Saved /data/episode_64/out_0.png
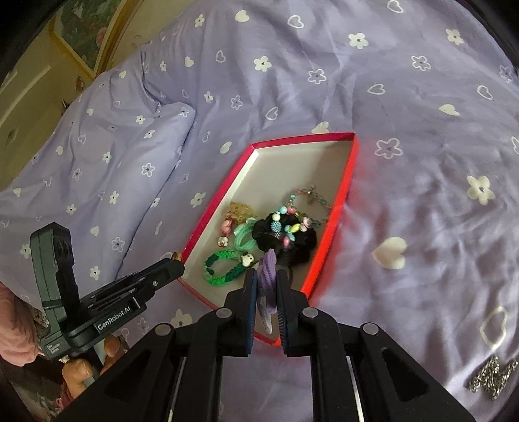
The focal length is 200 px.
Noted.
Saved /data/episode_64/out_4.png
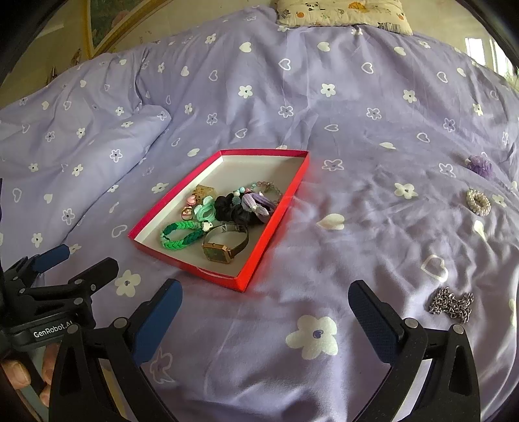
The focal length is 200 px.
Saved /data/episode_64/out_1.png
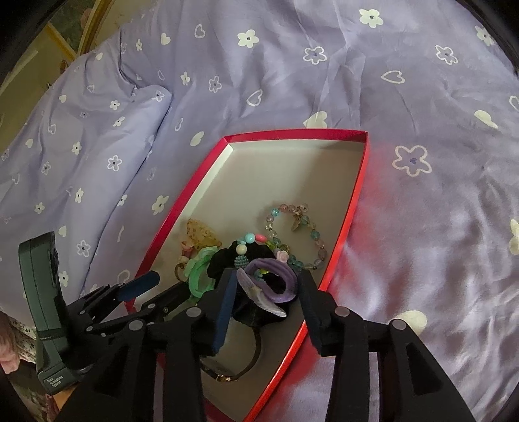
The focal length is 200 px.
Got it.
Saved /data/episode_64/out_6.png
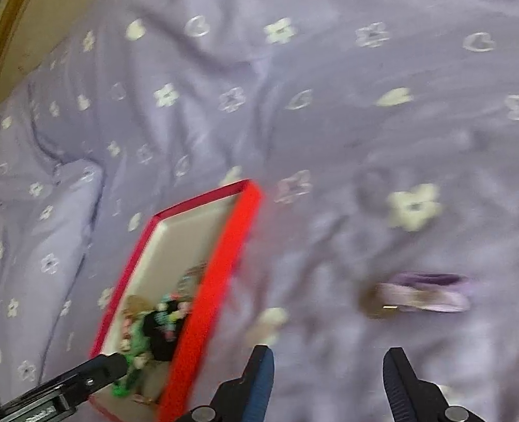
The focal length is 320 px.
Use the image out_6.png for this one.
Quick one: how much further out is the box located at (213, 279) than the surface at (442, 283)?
The box located at (213, 279) sits 5.5 inches further back.

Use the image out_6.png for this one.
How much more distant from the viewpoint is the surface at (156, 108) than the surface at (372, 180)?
That's about 12.6 inches.

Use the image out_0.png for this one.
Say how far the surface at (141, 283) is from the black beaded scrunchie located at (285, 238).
About 6.2 inches.

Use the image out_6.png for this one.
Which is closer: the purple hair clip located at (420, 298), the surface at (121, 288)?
The purple hair clip located at (420, 298) is the nearer one.

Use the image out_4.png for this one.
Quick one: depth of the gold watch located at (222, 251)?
Its depth is about 8.6 inches.

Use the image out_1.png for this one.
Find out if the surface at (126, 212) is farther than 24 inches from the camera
No.

